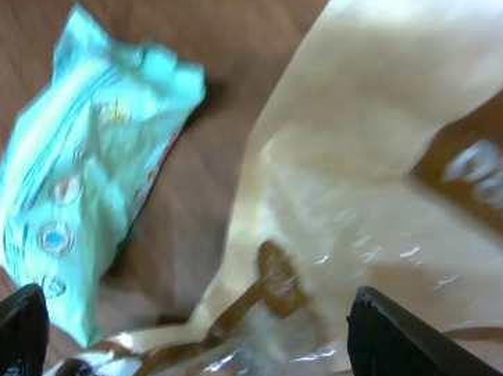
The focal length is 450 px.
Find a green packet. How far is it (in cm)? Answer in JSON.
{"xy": [96, 131], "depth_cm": 15.3}
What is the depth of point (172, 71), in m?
0.172
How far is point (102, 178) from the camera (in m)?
0.160
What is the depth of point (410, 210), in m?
0.148
